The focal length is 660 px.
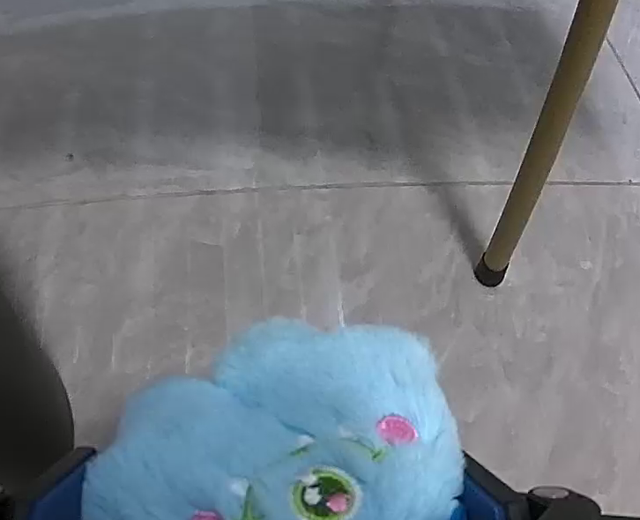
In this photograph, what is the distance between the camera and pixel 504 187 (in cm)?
54.7

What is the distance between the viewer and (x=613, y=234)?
0.529 m

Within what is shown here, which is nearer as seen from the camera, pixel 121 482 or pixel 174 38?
pixel 121 482

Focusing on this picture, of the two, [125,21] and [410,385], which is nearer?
[410,385]

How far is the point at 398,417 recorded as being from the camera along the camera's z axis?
0.401ft

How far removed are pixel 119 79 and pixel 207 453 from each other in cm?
55.4

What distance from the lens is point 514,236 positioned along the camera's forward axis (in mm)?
443

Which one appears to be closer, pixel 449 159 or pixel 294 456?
pixel 294 456

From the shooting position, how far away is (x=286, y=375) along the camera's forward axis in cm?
13.1

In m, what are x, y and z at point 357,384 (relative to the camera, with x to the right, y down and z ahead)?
(0.007, 0.024, 0.127)

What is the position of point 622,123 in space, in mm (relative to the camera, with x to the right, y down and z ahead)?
(307, -141, 603)

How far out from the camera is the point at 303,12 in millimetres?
661

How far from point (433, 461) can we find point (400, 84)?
1.755 ft

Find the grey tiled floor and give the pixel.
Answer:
[267,92]

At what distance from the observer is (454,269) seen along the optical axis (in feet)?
1.641

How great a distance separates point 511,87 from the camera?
617 millimetres

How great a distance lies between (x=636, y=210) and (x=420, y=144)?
206 millimetres

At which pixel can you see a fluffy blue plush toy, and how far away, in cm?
(286, 479), 11.1 cm

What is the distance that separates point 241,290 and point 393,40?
0.324 meters
